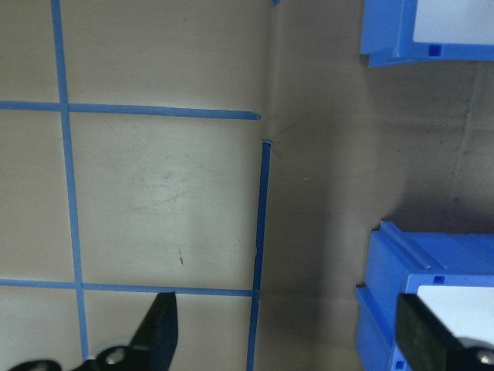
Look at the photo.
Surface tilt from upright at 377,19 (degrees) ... 1 degree
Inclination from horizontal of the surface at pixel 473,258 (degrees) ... 85 degrees
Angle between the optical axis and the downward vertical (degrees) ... 15 degrees
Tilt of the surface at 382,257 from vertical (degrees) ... 1 degree
